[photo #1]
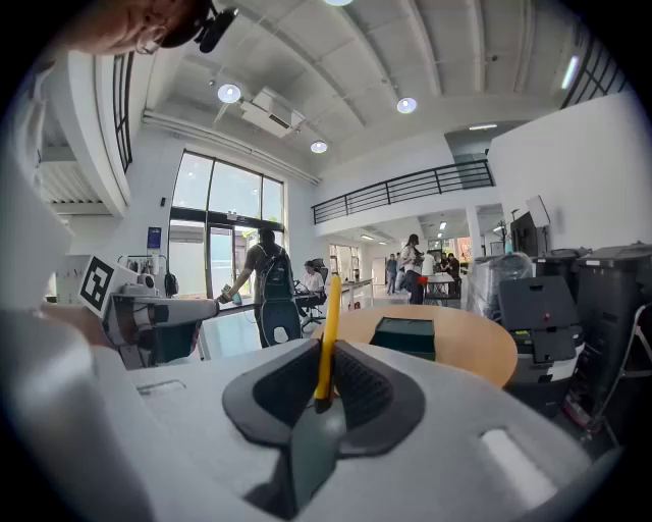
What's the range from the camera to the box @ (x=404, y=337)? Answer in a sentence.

From the viewpoint of this photo, the box @ (x=404, y=337) is 0.54 metres away.

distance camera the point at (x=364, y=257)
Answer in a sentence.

The distance from the camera to the point at (x=364, y=257) is 7.98 metres.

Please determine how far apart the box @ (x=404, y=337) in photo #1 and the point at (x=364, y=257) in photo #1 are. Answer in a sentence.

The actual distance between the box @ (x=404, y=337) in photo #1 and the point at (x=364, y=257) in photo #1 is close to 7.63 metres.

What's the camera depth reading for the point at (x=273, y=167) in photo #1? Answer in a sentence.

Along the camera's viewing axis, the point at (x=273, y=167) in photo #1 is 4.48 metres out.

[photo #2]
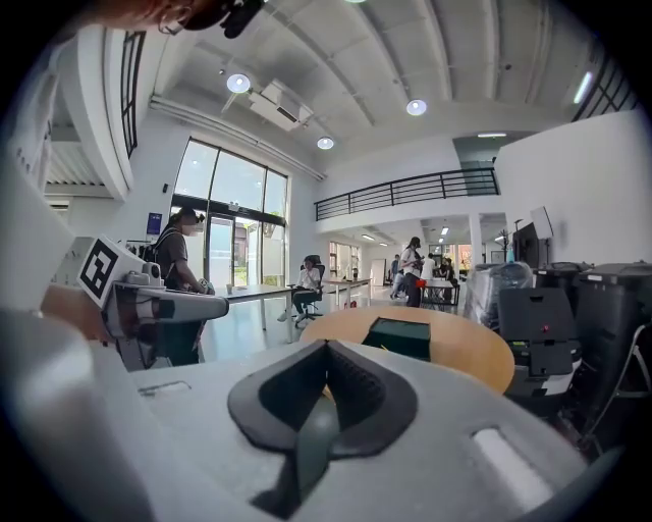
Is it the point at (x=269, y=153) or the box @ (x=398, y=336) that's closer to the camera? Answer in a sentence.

Weighing the point at (x=269, y=153) against the box @ (x=398, y=336) for camera distance, the nearer is the box @ (x=398, y=336).

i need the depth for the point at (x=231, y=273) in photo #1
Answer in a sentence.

The distance between the camera and the point at (x=231, y=273) in photo #1 comes out to 3.75 metres.

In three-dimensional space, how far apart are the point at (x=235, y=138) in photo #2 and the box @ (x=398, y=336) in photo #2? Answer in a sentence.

The straight-line distance between the point at (x=235, y=138) in photo #2 and the box @ (x=398, y=336) in photo #2 is 5.30 metres.

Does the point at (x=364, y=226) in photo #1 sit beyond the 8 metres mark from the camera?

No

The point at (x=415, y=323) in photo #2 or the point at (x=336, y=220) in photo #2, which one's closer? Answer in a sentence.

Looking at the point at (x=336, y=220) in photo #2 and the point at (x=415, y=323) in photo #2, the camera sits closer to the point at (x=415, y=323) in photo #2.

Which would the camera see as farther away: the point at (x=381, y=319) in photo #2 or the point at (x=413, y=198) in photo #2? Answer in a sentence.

Comparing the point at (x=381, y=319) in photo #2 with the point at (x=413, y=198) in photo #2, the object at greater depth is the point at (x=413, y=198) in photo #2.

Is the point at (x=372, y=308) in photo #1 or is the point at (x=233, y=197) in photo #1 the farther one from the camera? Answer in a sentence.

Depth comparison of the point at (x=372, y=308) in photo #1 and the point at (x=233, y=197) in photo #1: the farther is the point at (x=233, y=197) in photo #1.

